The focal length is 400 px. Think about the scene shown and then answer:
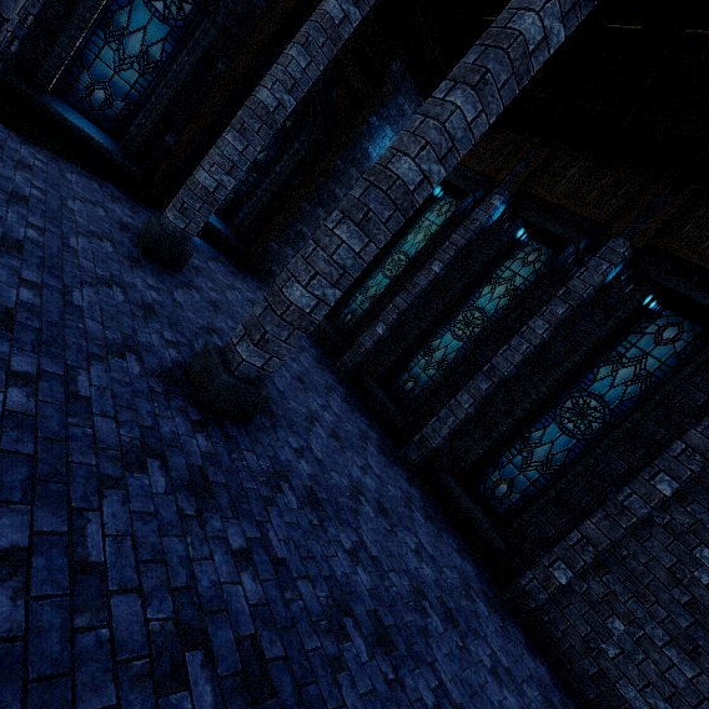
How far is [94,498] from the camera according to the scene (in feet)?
8.62

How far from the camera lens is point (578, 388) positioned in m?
7.06

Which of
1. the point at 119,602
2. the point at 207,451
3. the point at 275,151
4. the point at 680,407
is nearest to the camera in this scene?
the point at 119,602

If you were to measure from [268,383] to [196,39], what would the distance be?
7.62 meters

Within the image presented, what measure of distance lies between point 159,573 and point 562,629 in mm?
5828

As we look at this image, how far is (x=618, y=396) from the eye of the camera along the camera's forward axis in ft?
21.8

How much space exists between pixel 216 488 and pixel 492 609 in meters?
4.51

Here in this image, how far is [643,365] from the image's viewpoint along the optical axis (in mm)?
6613

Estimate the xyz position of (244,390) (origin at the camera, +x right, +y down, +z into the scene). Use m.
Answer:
(-1.21, 0.40, 4.41)

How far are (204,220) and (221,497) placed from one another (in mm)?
5364

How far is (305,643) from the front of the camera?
2859 millimetres

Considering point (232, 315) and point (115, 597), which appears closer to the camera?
point (115, 597)

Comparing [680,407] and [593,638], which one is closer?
[593,638]

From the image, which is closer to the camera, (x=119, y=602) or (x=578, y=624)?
(x=119, y=602)

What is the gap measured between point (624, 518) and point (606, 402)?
1960mm

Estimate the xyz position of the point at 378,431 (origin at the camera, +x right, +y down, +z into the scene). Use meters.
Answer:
(0.53, 1.69, 8.64)

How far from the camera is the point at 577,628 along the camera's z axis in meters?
5.47

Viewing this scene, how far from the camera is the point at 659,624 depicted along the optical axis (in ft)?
16.4

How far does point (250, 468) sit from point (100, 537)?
1755 mm

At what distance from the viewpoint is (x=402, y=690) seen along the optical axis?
3.14 m

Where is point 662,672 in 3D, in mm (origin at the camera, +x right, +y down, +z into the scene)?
(3897, 4029, 4829)

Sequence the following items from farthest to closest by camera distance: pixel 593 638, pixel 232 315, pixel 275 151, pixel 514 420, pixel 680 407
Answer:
pixel 275 151, pixel 232 315, pixel 514 420, pixel 680 407, pixel 593 638

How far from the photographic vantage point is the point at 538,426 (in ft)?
23.7
